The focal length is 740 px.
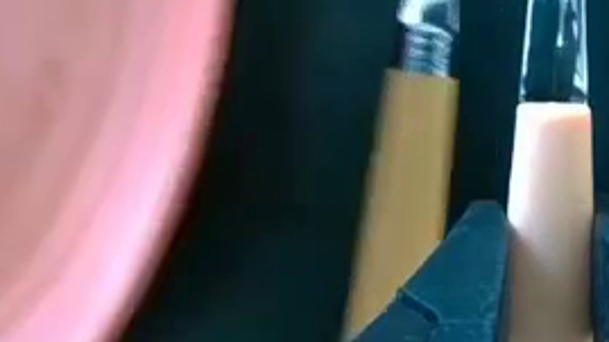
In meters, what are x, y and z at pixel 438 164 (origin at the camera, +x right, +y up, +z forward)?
(0.026, 0.001, 0.140)

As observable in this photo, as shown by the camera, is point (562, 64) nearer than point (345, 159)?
Yes

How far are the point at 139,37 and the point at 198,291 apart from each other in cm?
5.4

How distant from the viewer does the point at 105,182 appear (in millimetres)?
163

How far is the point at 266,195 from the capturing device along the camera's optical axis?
161 millimetres

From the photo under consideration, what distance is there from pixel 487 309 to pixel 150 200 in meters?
0.078

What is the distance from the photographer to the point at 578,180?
93 mm

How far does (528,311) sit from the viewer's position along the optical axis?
3.66 inches

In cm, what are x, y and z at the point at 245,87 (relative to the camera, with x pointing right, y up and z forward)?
(-1.1, 1.8, 15.9)

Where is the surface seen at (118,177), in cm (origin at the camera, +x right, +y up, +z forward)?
(-3.6, -0.1, 16.1)

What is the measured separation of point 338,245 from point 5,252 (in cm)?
6.7

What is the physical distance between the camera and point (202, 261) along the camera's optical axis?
0.165 m

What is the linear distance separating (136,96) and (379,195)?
2.14 inches

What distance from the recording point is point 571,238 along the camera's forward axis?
0.092 m

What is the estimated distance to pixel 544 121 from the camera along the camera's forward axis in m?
0.094

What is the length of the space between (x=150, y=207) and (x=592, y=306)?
0.253 ft

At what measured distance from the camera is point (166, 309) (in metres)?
0.168

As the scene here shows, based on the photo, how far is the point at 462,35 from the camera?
5.80 inches

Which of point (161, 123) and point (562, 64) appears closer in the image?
point (562, 64)

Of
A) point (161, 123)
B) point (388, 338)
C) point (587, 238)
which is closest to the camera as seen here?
point (388, 338)

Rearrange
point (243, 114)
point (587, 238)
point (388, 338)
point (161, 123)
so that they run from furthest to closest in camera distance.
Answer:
point (243, 114) > point (161, 123) > point (587, 238) > point (388, 338)

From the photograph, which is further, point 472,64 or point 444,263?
point 472,64
